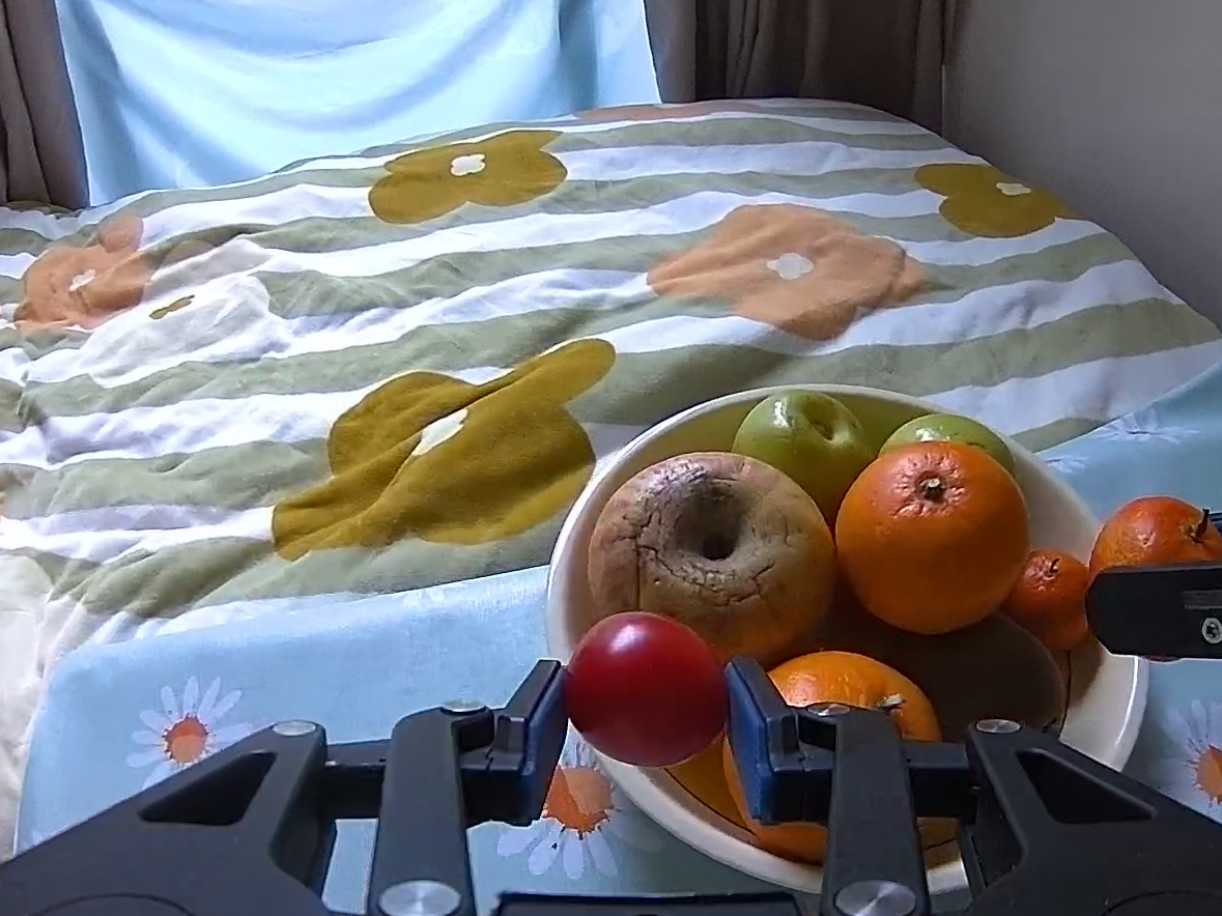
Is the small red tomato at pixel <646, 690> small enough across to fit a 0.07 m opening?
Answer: yes
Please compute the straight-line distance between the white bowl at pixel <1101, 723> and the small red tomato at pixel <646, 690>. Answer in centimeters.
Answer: 15.9 cm
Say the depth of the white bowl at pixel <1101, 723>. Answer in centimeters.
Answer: 20.2 cm
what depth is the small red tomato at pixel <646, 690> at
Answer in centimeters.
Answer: 13.6 cm
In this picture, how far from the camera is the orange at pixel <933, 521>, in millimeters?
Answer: 197 mm
